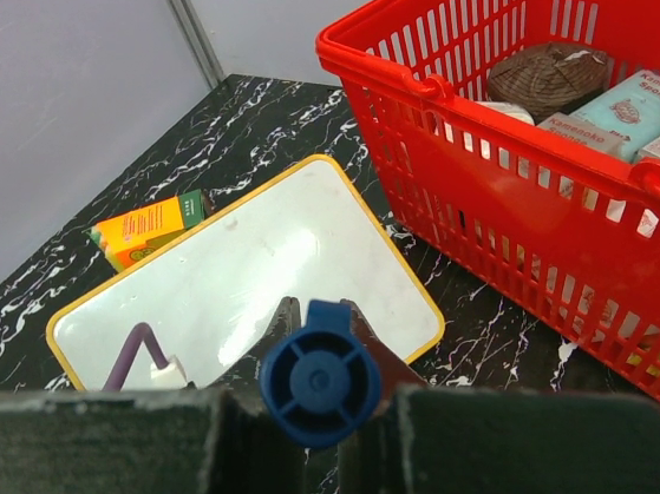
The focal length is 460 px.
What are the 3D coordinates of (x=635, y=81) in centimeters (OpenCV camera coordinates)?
(30.7, -16.6, 46.3)

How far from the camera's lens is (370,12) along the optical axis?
0.41 m

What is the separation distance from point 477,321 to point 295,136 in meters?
0.42

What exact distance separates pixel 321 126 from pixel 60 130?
411mm

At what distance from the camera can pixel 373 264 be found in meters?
0.43

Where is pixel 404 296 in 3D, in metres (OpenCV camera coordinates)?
(0.069, 0.046, 0.428)

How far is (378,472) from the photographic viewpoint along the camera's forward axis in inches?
2.10

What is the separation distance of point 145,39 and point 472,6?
575mm

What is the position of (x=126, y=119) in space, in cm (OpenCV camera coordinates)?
(-35.8, -22.4, 81.1)

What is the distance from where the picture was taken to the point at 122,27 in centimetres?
76.1

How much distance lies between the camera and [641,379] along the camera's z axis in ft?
1.18

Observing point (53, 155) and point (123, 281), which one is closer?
point (123, 281)

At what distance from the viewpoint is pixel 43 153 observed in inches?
27.90

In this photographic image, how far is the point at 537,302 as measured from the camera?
16.06 inches

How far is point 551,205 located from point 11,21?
2.384 feet

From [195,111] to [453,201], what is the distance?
62.0cm

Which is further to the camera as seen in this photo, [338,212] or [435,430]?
[338,212]

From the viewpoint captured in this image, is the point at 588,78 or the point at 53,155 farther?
the point at 53,155

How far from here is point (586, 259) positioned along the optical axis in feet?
1.03

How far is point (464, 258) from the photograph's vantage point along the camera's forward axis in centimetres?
47.0

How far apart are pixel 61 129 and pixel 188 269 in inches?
18.93

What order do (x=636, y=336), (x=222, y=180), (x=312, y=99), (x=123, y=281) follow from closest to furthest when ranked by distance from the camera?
(x=636, y=336) → (x=123, y=281) → (x=222, y=180) → (x=312, y=99)

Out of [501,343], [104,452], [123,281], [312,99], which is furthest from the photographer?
[312,99]
